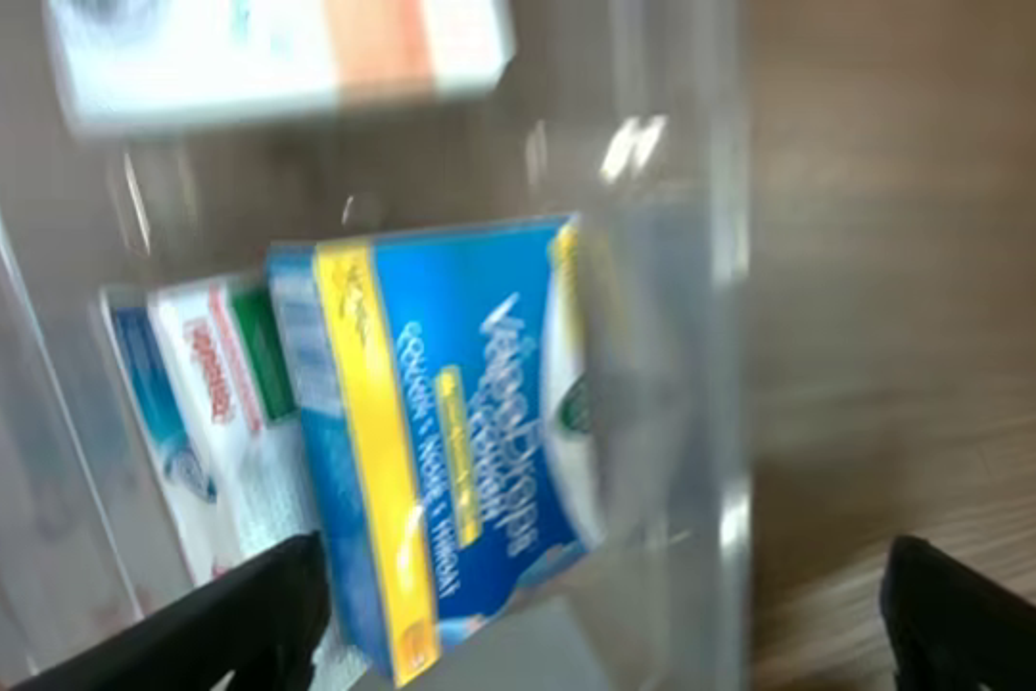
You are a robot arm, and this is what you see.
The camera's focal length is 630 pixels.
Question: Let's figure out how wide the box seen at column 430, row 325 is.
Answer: Looks like 0.077m.

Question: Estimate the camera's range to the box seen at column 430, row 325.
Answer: Maybe 0.145m.

